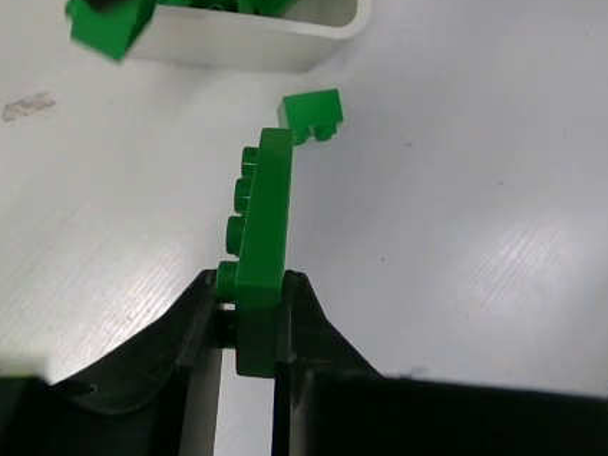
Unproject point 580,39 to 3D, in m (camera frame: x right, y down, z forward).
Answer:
(0.177, -0.122, 0.374)

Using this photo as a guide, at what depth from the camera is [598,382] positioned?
361mm

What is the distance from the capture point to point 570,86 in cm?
37.0

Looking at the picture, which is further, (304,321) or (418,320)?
(418,320)

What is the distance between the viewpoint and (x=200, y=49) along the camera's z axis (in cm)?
29.7

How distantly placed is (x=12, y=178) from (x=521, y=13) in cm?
33.0

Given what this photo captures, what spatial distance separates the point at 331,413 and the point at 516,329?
0.349 m

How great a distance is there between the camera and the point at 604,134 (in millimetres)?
372

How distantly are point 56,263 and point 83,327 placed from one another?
4.0cm

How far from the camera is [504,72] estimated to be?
36.4 cm

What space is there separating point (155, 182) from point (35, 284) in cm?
9.0

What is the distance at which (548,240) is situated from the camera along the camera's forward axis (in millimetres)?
361

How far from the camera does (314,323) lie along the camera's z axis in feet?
0.347

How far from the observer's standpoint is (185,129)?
1.081 ft

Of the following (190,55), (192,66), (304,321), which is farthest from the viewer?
(192,66)

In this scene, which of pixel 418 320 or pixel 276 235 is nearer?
pixel 276 235

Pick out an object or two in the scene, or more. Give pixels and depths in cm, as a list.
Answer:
- small dark green lego (313, 112): 31.1 cm
- white tray (250, 39): 26.8 cm
- long dark green lego (263, 235): 13.2 cm

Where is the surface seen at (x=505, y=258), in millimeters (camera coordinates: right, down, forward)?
(123, 19, 356)
